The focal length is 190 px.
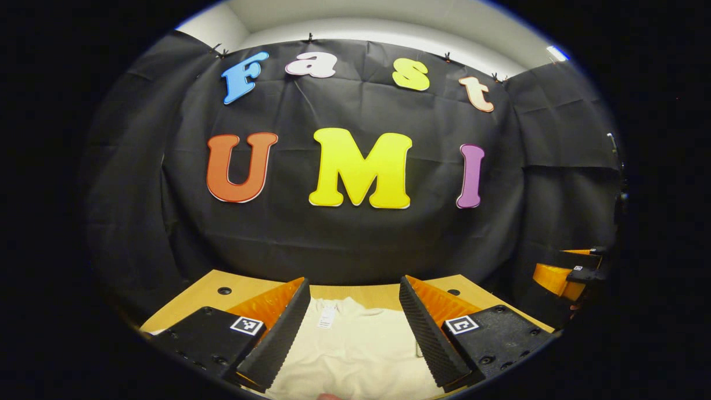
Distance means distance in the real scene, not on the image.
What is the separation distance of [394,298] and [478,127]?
33.94 inches

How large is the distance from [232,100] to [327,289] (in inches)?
36.01

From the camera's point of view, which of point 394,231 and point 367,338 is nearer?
point 367,338

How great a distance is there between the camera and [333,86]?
57.5cm

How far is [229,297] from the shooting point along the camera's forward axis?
0.397m

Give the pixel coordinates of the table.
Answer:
(203,291)

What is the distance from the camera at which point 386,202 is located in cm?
61.6

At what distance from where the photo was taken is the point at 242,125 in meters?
0.549

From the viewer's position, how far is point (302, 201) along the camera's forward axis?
58.5 centimetres

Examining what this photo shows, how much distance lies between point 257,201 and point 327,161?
0.285 m

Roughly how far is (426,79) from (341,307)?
1049mm

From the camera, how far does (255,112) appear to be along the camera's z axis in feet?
1.818

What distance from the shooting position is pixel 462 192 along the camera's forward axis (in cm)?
64.7

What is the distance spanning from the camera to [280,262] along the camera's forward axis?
58.8cm

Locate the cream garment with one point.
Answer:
(354, 355)

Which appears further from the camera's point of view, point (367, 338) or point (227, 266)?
point (227, 266)

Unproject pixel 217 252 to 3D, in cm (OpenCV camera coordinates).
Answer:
(-54.3, 23.0, 55.4)

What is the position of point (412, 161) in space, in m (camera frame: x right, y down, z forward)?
(0.199, -0.156, 0.620)
